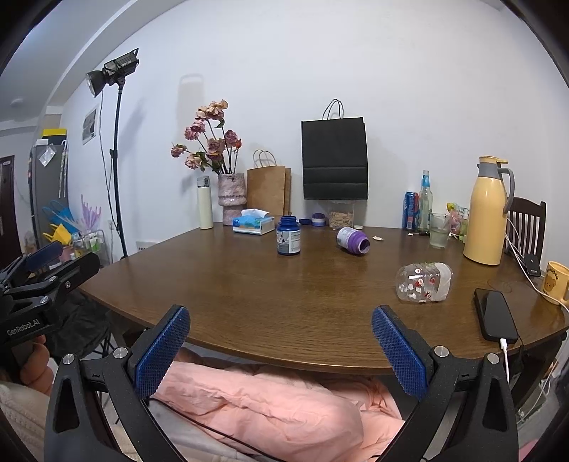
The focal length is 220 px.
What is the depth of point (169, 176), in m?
1.137
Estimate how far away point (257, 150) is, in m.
0.953
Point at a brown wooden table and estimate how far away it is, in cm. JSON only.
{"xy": [284, 305], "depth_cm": 34.1}
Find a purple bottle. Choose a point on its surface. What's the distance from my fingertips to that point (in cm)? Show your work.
Where the fingertips would meet: pixel (282, 301), depth ≈ 12.9 cm
Purple bottle: pixel (353, 241), depth ≈ 54.1 cm
Forward = object depth − fingertip depth = 54.1 − 12.9 = 41.2 cm
Right of the fingertips ≈ 18.6 cm
Down from the fingertips ≈ -3.6 cm
Distance = √(forward² + right² + down²) = √(41.2² + 18.6² + (-3.6)²) = 45.3 cm
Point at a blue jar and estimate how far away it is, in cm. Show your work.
Pixel: (288, 235)
Edge pixels: (276, 235), (300, 235)
Size in pixels = 300 − 276 = 24 px
Physical size ≈ 6.2 cm
Depth = focal length × physical size ÷ size in pixels = 220 × 6.2 ÷ 24 = 56.8 cm
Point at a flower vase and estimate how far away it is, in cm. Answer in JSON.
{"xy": [232, 198], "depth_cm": 93.6}
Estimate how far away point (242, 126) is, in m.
0.939
